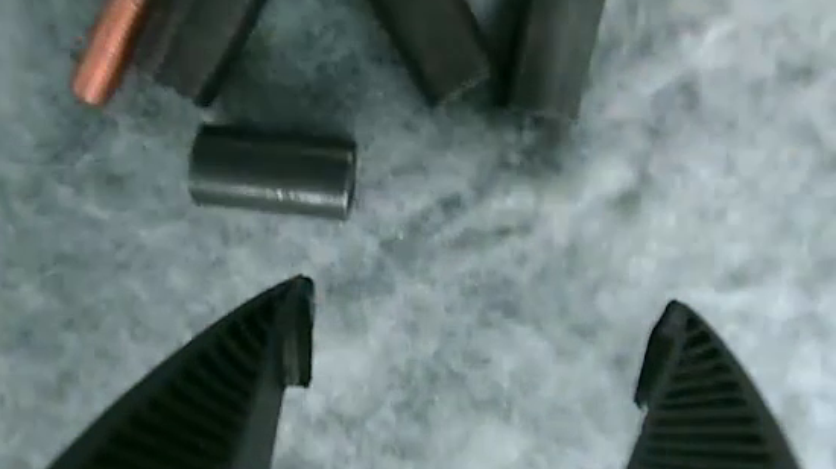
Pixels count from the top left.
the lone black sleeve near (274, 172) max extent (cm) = 3.5
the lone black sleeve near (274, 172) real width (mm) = 18
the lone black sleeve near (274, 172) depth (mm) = 143
